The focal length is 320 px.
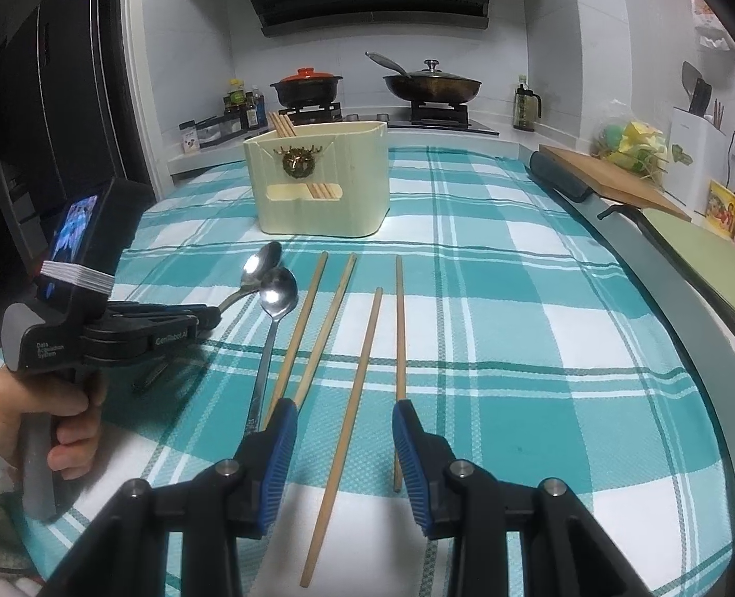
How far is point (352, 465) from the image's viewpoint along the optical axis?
15.5 centimetres

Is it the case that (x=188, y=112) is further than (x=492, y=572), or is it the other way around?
(x=188, y=112)

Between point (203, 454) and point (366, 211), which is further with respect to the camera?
point (366, 211)

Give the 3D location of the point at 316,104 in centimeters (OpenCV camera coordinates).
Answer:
(-15.9, -66.1, 93.0)

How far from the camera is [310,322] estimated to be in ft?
0.824

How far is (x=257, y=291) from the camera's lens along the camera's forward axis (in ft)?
0.926

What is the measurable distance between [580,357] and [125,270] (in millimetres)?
530

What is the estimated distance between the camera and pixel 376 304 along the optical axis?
266mm

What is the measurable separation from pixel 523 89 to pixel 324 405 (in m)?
1.292

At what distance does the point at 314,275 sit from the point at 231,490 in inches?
9.82

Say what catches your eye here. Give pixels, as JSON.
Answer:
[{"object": "grey handle", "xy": [36, 471]}, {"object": "small lit screen", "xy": [70, 233]}]

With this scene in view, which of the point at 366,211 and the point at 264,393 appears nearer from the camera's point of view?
the point at 264,393

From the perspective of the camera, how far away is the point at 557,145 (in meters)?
0.752

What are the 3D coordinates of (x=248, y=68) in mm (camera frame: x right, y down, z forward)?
(-492, -1031, 1069)

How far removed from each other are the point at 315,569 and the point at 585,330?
0.265 metres

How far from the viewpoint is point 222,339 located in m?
0.237

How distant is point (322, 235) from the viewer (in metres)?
0.375

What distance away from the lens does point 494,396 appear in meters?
0.187
